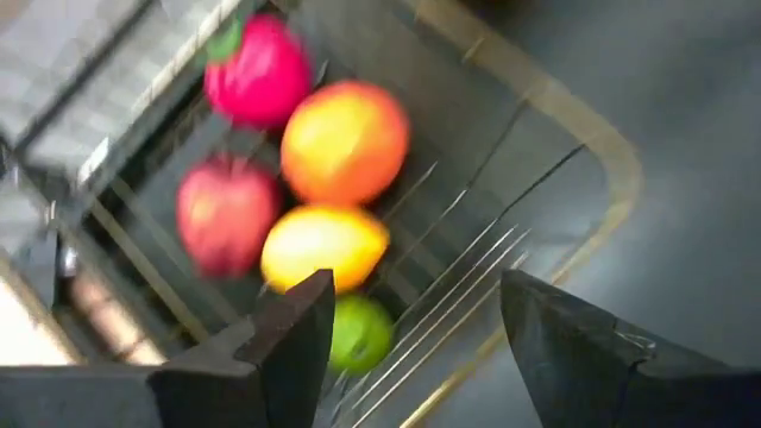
Going from the bottom of the image toward the top, which do you get to later: the lemon or the green fruit @ column 360, row 333? The lemon
To grab the lemon, should the gripper head left or right in the camera's view? Left
